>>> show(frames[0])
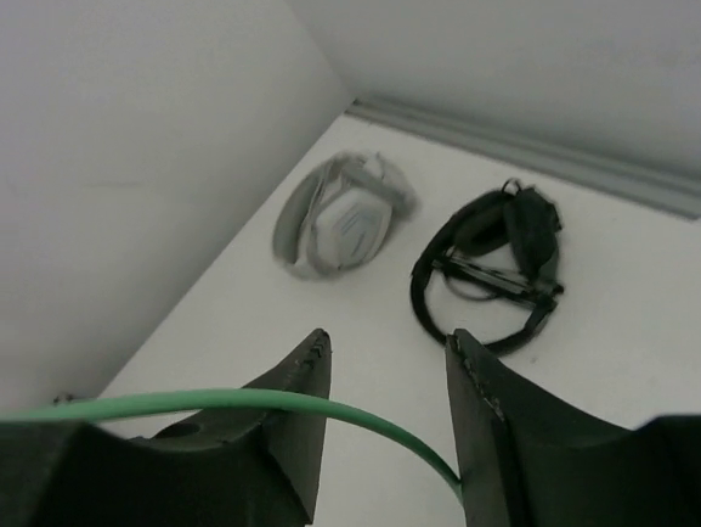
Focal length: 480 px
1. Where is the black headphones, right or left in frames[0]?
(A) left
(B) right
(B)
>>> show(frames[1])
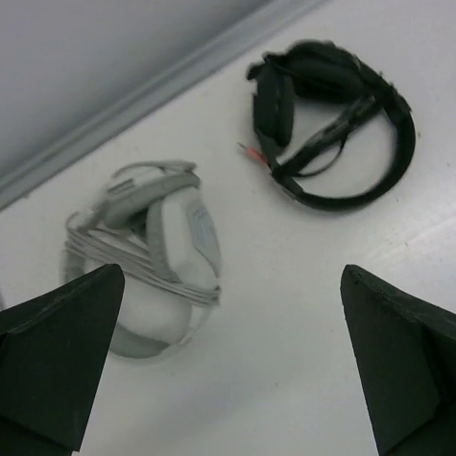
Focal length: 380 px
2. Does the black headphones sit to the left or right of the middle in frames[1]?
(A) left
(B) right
(B)
